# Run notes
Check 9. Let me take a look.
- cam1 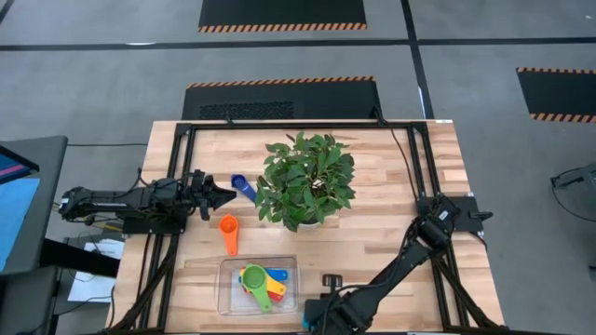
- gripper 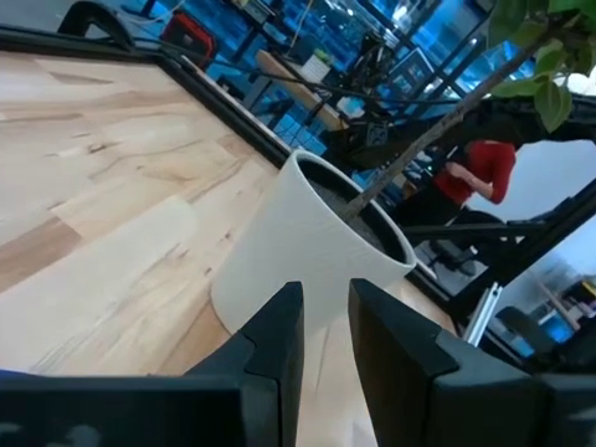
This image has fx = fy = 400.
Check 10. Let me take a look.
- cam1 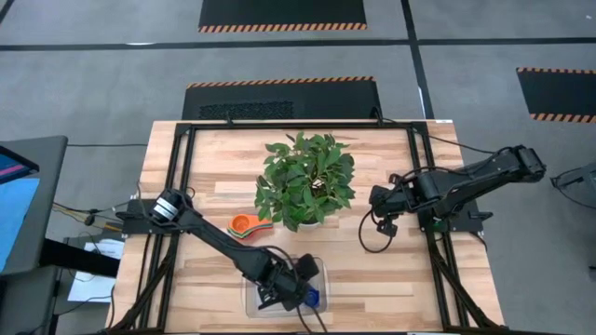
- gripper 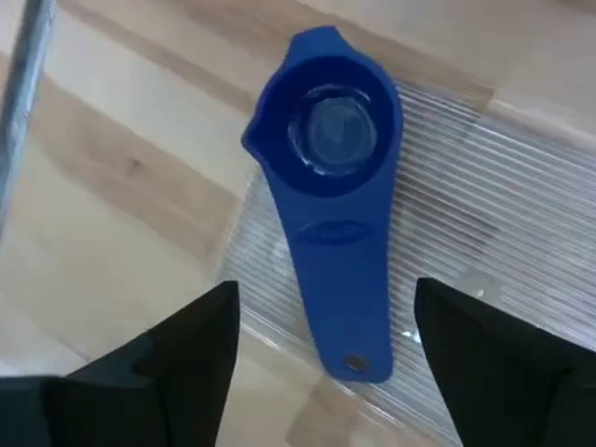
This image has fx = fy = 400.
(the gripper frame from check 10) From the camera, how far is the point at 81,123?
0.229 m
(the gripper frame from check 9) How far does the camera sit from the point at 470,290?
0.795 m
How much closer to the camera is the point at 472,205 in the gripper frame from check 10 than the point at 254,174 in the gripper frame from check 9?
0.478 m
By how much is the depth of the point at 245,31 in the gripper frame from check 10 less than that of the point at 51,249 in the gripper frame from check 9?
0.080 m
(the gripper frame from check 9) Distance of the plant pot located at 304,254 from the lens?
0.281 m
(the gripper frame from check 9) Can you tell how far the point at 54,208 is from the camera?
0.299 m
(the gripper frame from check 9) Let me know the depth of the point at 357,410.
0.364 m
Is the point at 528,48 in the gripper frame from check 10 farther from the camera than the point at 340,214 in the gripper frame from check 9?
no
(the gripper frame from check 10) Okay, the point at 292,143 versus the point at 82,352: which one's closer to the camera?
the point at 292,143
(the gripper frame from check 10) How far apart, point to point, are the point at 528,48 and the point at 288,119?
0.092 m
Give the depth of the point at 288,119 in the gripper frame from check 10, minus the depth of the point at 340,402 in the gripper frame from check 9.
-0.194 m
